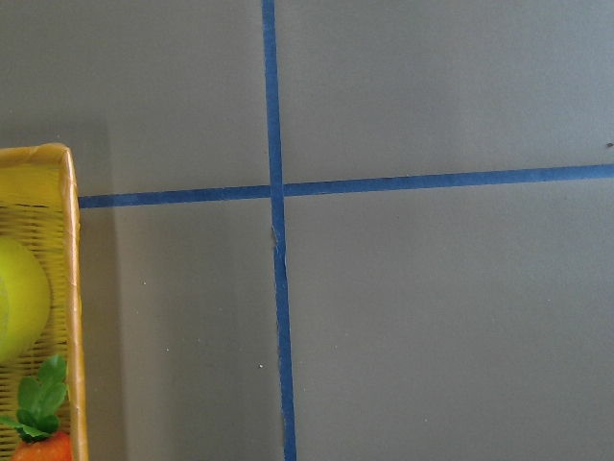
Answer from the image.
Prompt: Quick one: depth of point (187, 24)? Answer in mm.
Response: 363

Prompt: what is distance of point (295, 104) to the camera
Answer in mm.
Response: 358

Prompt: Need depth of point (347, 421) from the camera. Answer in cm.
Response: 35.6

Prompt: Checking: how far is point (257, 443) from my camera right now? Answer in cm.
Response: 36.0

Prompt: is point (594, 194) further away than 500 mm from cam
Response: no

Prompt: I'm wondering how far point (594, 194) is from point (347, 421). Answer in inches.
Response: 10.4

